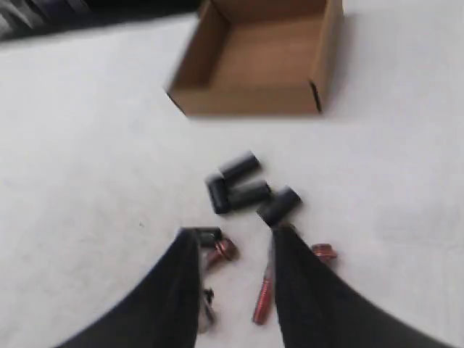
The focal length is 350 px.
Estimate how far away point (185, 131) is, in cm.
36.2
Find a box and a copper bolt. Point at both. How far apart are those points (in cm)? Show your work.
Box: at (259, 56), depth ≈ 38.6 cm
Copper bolt: at (226, 251), depth ≈ 27.1 cm
Offset in the image plane ≈ 18.5 cm
Depth offset = 38.6 - 27.1 = 11.5 cm
Distance = √(offset in the image plane² + depth offset²) = √(18.5² + 11.5²) = 21.8 cm
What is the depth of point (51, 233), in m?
0.356
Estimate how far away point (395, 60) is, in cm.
31.2
